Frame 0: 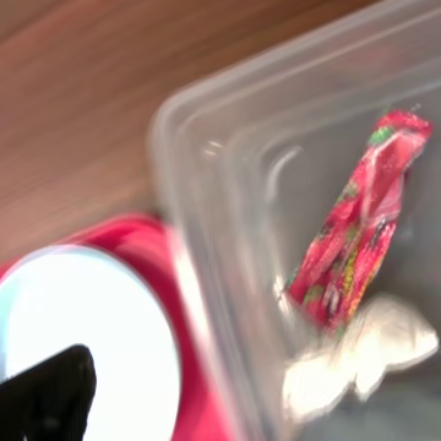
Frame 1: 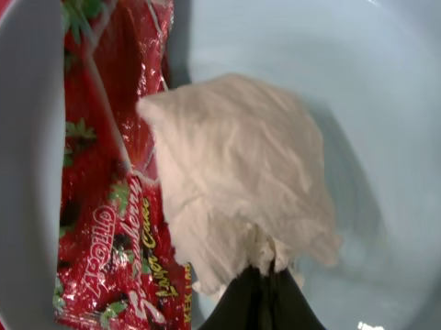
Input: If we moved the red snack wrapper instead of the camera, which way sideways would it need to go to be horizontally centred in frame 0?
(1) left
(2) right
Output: 1
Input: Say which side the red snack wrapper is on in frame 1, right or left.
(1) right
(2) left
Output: 2
